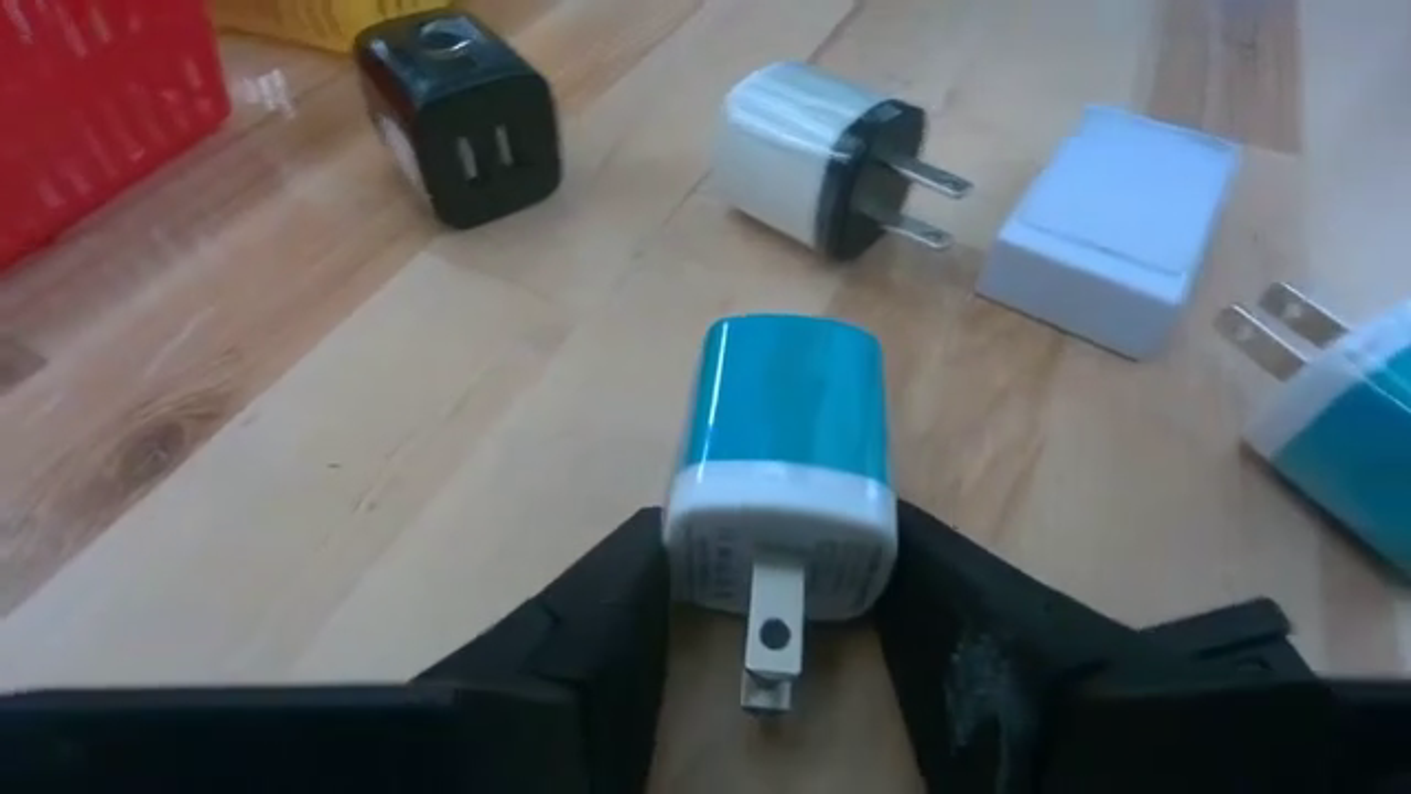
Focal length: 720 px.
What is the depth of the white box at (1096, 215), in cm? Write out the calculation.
True span ~ 3.8 cm
Edges: (1027, 186), (1202, 259)
Span in the image = sqrt((1202 - 1027)**2 + (259 - 186)**2) = 190 px
Depth = focal length * true span / span in the image = 720 * 3.8 / 190 = 14.4 cm
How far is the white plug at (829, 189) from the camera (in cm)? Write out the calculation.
True span ~ 3.6 cm
Edges: (807, 249), (866, 92)
Span in the image = sqrt((866 - 807)**2 + (249 - 92)**2) = 168 px
Depth = focal length * true span / span in the image = 720 * 3.6 / 168 = 15.4 cm
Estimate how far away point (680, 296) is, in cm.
15.9
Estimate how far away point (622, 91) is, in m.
0.215
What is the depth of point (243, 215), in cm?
17.3
